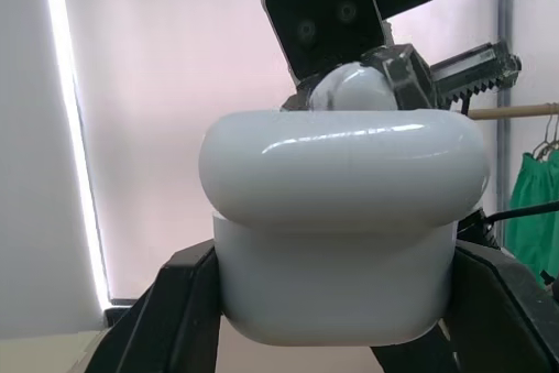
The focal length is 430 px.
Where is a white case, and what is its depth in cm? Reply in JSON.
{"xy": [343, 223], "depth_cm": 7.7}
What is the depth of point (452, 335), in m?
0.091
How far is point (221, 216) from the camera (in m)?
0.086
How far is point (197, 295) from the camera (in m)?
0.077
